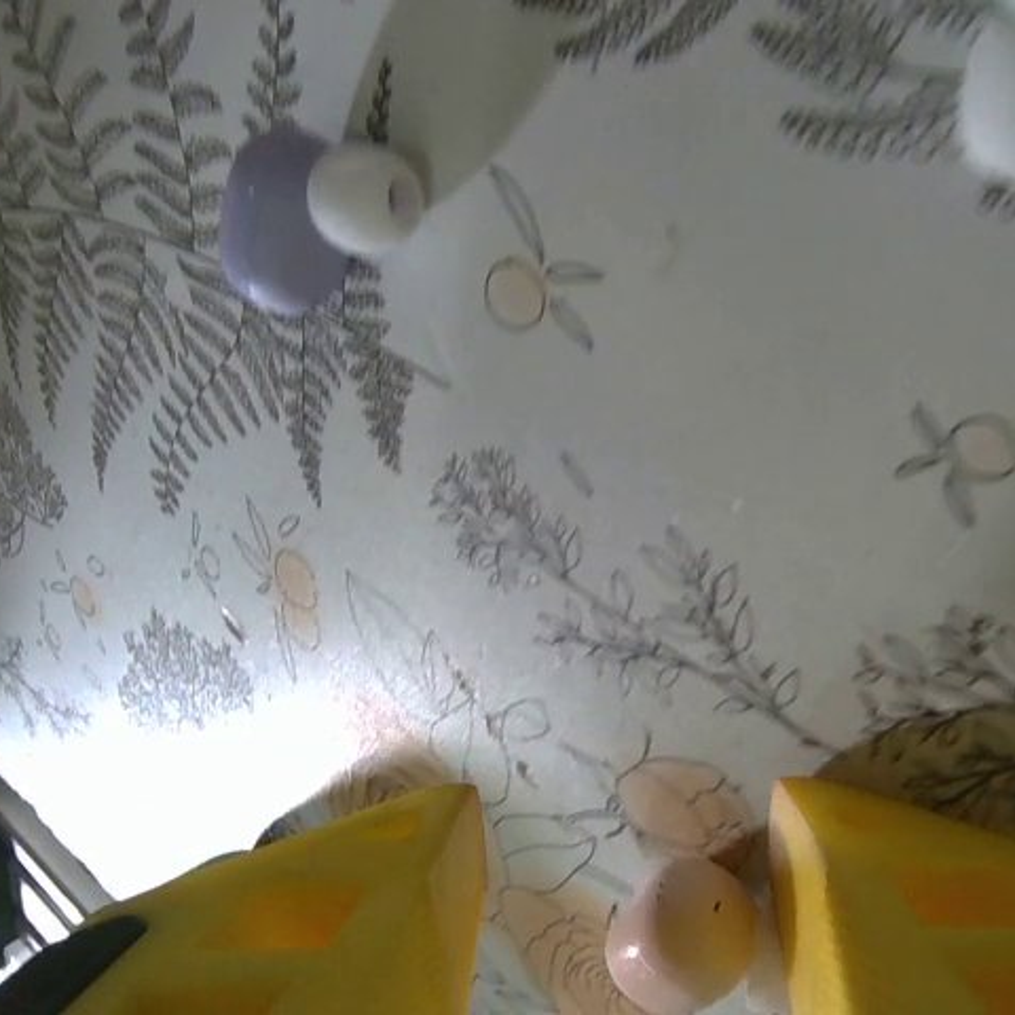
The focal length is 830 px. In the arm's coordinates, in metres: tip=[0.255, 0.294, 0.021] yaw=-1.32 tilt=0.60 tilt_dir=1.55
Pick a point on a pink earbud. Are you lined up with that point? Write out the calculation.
Pink earbud: at (679, 933)
Going straight down, the gripper lands at: (671, 777)
Error right in the image ~ 0.009 m
Error up in the image ~ -0.009 m
Image right, in the arm's axes = (cos(yaw), sin(yaw)) = (cos(-1.32), sin(-1.32)) = (0.248, -0.969)
Image up, in the arm's axes = (-sin(yaw), cos(yaw)) = (0.969, 0.248)
Move = error right * image right + error up * image up = 0.009 * (0.248, -0.969) + (-0.009) * (0.969, 0.248) = (-0.006, -0.011) m
New position = tip + move = (0.255, 0.294) + (-0.006, -0.011) = (0.249, 0.283) m
Length of the move = sqrt((-0.006)**2 + (-0.011)**2) = 0.013 m
Lined up (within 0.02 m)? 0.013 < 0.02, so yes
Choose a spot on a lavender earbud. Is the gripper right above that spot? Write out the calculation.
Lavender earbud: at (273, 229)
Going straight down, the gripper lands at: (671, 777)
Error right in the image ~ -0.042 m
Error up in the image ~ 0.065 m
Image right, in the arm's axes = (cos(yaw), sin(yaw)) = (cos(-1.32), sin(-1.32)) = (0.248, -0.969)
Image up, in the arm's axes = (-sin(yaw), cos(yaw)) = (0.969, 0.248)
Move = error right * image right + error up * image up = -0.042 * (0.248, -0.969) + 0.065 * (0.969, 0.248) = (0.053, 0.057) m
New position = tip + move = (0.255, 0.294) + (0.053, 0.057) = (0.308, 0.351) m
Length of the move = sqrt(0.053**2 + 0.057**2) = 0.078 m
Lined up (within 0.02 m)? 0.078 >= 0.02, so no
